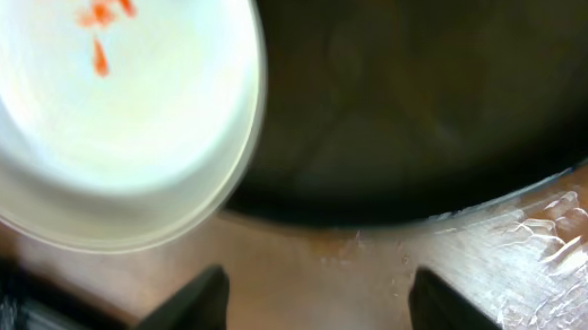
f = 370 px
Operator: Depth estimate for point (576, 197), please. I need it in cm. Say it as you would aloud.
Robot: sixteen centimetres
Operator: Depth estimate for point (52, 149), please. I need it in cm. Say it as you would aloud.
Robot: twenty-two centimetres
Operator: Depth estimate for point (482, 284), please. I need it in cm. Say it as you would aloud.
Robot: nineteen centimetres
